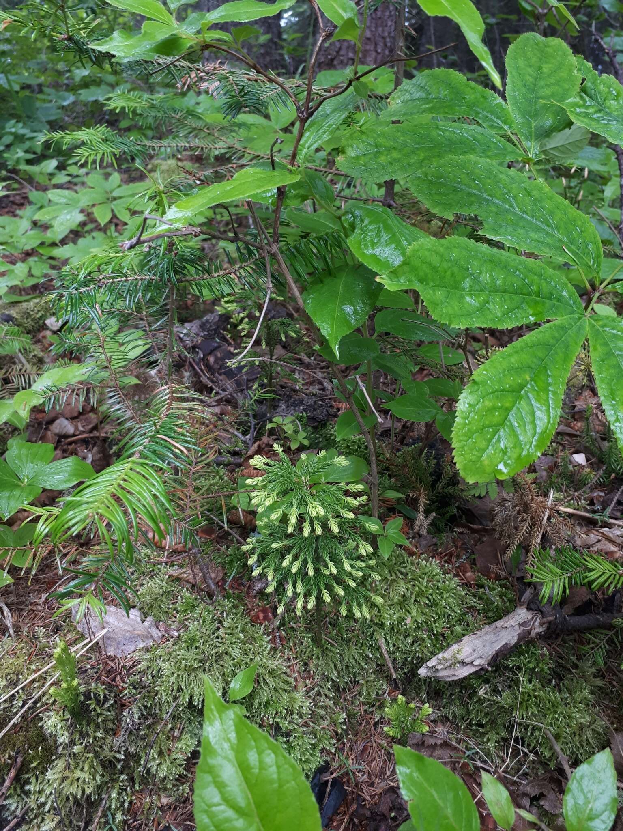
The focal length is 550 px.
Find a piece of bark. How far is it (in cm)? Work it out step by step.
Location: (484, 646)
Edge pixels: (423, 677), (542, 617)
Apparent size = sqrt((542 - 423)^2 + (677 - 617)^2) = 133 px
True size ≈ 10.5 cm
Distance = focal length * true size / apparent size = 550 * 10.5 / 133 = 43.4 cm
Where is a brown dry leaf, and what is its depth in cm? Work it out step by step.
Location: (119, 630)
Edge pixels: (74, 620), (161, 637)
Apparent size = sqrt((161 - 74)^2 + (637 - 620)^2) = 89 px
True size ≈ 7.2 cm
Distance = focal length * true size / apparent size = 550 * 7.2 / 89 = 44.5 cm
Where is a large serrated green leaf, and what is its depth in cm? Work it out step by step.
Location: (482, 285)
Edge pixels: (383, 275), (581, 303)
Apparent size = sqrt((581 - 383)^2 + (303 - 275)^2) = 200 px
True size ≈ 10.4 cm
Distance = focal length * true size / apparent size = 550 * 10.4 / 200 = 28.6 cm
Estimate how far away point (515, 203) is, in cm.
31.8
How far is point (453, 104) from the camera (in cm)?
35.9
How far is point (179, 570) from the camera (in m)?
0.480
